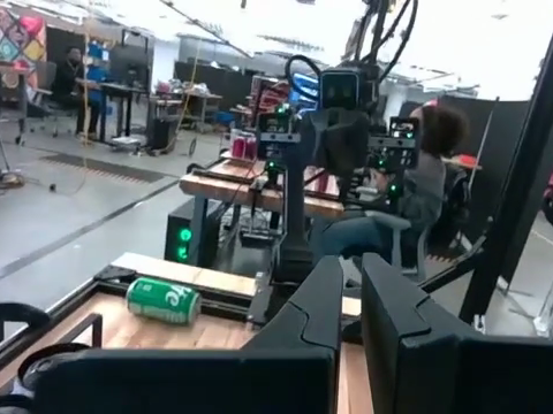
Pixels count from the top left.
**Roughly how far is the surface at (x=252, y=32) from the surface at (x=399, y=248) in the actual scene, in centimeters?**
418.6 cm

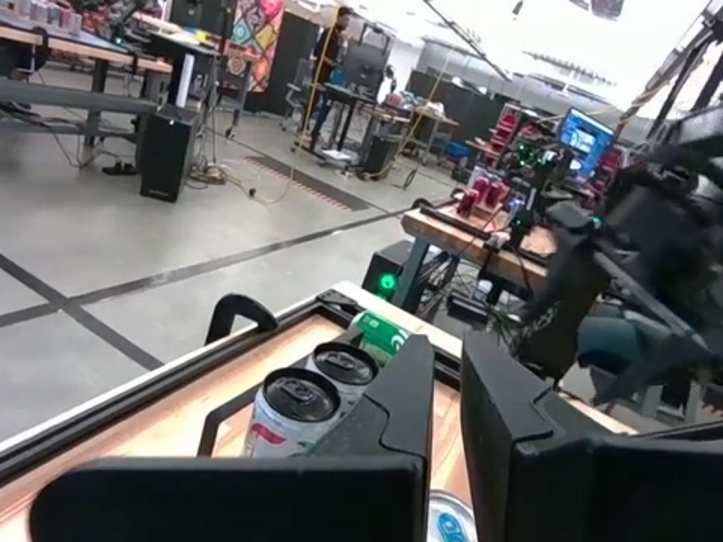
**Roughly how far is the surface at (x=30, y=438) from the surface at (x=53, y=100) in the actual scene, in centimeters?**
342.5 cm

